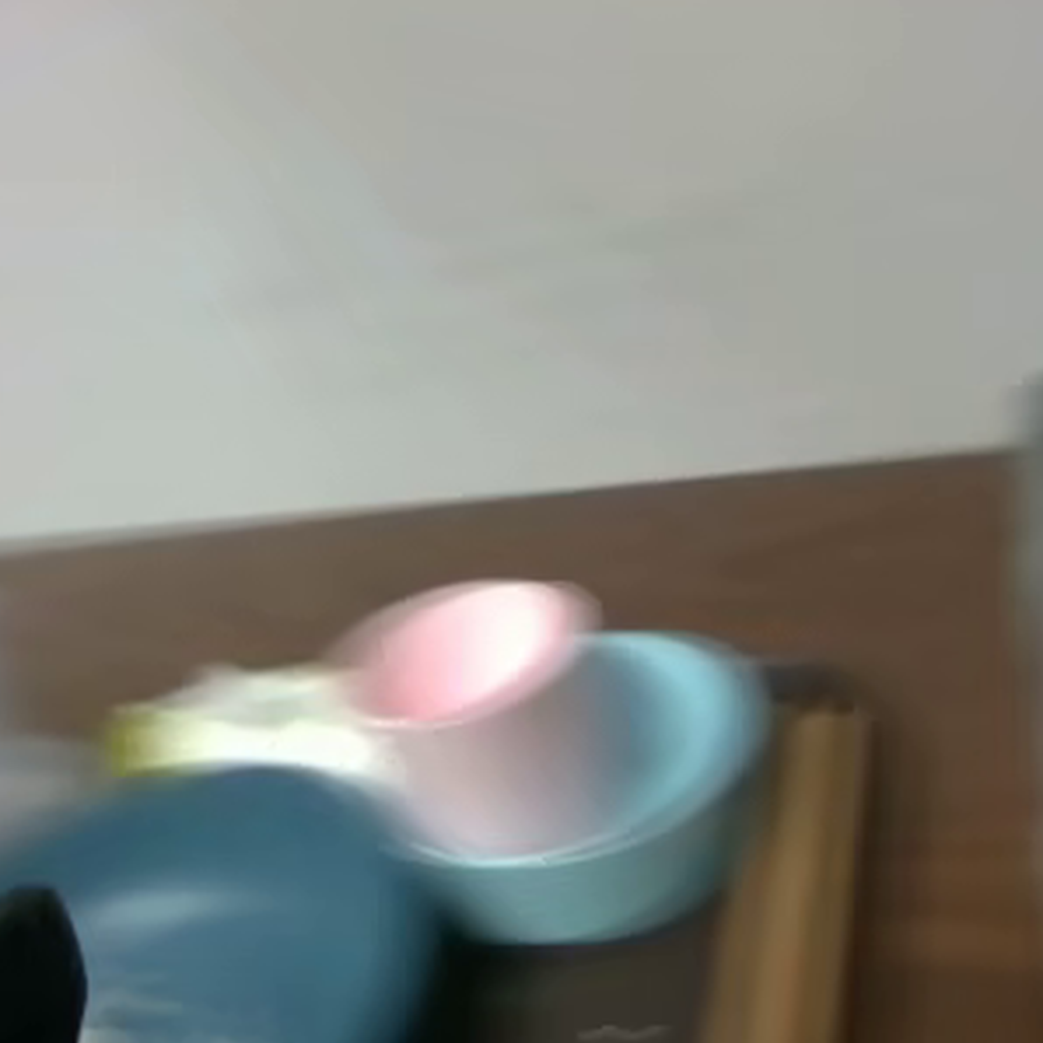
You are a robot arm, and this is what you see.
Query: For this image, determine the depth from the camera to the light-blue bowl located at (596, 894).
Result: 335mm
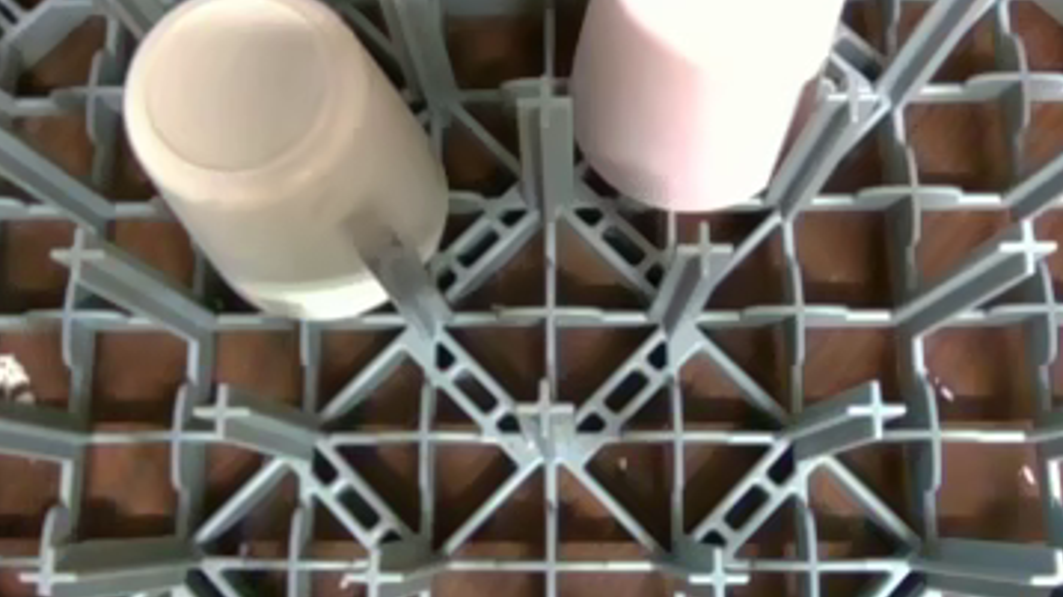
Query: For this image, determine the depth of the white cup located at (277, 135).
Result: 218mm
